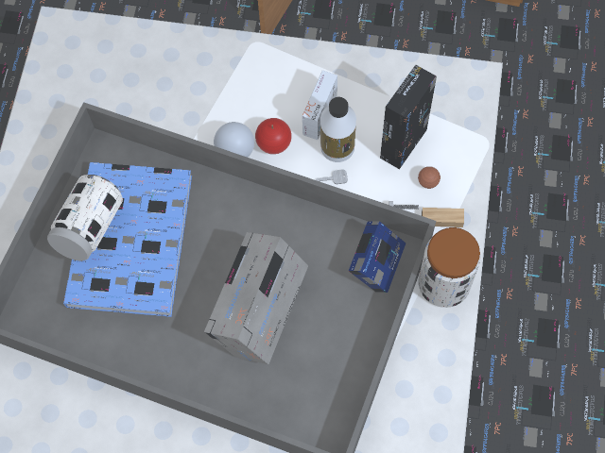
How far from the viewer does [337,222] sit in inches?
70.56

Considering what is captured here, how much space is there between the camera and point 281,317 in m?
1.69

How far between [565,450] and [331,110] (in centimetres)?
121.0

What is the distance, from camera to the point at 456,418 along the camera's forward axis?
1671 mm

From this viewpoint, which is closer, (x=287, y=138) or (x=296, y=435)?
(x=296, y=435)

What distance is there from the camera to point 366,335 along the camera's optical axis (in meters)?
1.72

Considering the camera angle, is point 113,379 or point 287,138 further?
point 287,138

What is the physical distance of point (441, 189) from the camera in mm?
1814

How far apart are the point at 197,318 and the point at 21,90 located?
518mm

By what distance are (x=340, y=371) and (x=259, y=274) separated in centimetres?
20.1

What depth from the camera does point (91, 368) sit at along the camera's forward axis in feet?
5.36

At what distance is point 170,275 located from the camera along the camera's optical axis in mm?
1740

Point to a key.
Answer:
[336,176]

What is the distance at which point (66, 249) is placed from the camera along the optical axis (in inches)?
67.16

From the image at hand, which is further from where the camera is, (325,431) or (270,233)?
(270,233)

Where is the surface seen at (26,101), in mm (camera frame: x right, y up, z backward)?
(-468, 213, -1891)

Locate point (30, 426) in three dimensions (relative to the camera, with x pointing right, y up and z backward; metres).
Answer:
(-0.410, -0.302, -1.679)

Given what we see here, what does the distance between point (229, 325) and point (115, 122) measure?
16.27 inches
